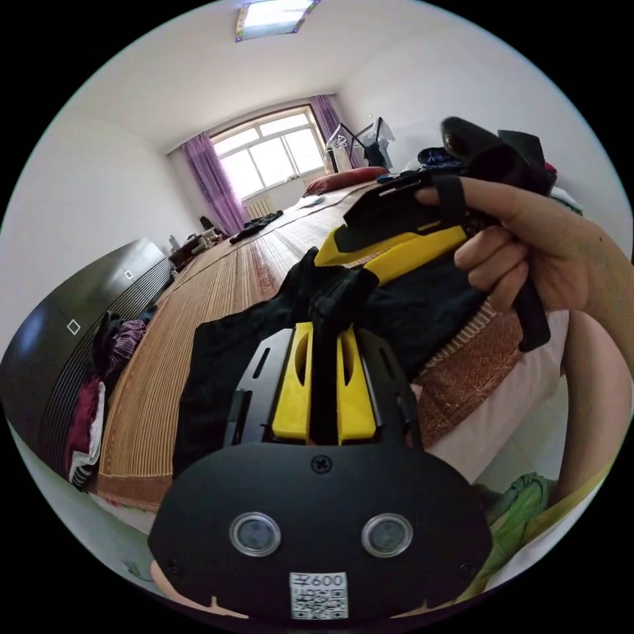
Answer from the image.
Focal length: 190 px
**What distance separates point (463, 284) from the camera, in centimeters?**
It's 38.2 cm away.

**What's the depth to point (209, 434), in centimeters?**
About 31.1 cm from the camera.

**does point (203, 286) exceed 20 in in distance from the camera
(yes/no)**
yes

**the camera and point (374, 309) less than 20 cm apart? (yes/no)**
no

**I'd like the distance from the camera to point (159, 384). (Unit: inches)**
20.4 in from the camera.

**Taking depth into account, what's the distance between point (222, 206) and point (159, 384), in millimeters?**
They're about 6405 mm apart.

